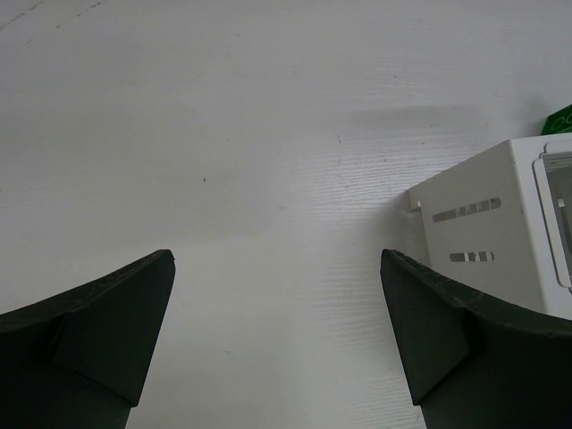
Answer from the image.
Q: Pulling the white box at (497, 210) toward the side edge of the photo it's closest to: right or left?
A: right
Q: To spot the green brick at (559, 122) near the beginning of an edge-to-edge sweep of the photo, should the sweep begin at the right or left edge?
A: right
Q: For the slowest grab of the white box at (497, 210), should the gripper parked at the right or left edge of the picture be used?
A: left
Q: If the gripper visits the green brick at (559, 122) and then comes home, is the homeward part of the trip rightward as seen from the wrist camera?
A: no
